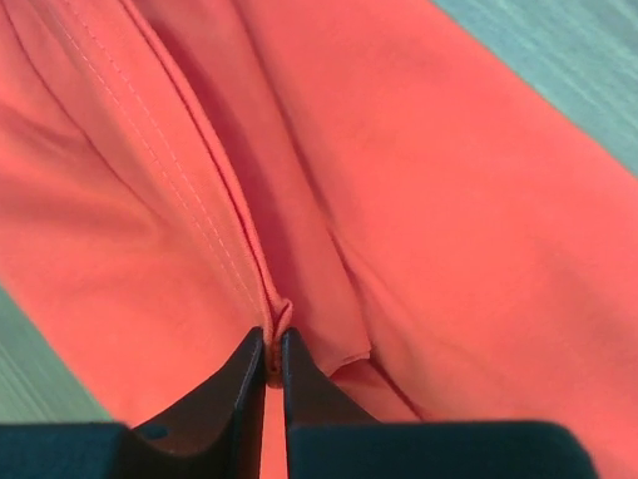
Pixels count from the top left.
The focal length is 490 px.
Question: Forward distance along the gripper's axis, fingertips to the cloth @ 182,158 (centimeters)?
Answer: 5.5cm

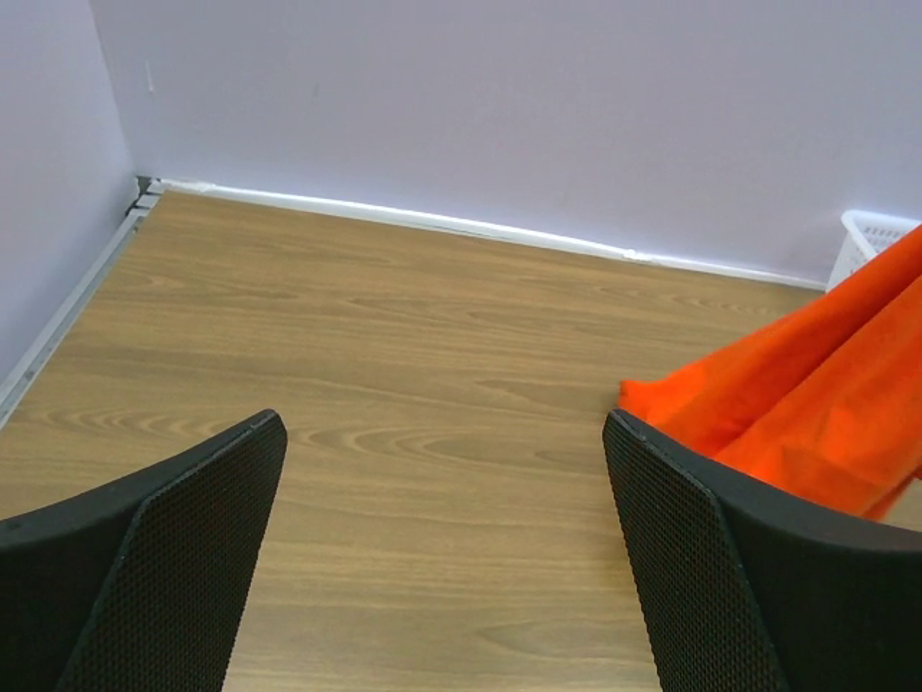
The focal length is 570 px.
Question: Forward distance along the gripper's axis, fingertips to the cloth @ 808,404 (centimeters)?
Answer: 12.4cm

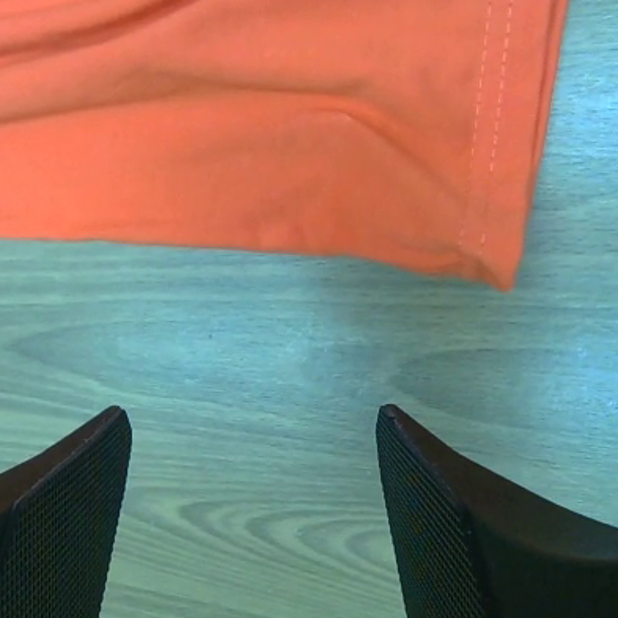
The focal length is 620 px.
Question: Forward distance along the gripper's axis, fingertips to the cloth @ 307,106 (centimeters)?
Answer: 10.2cm

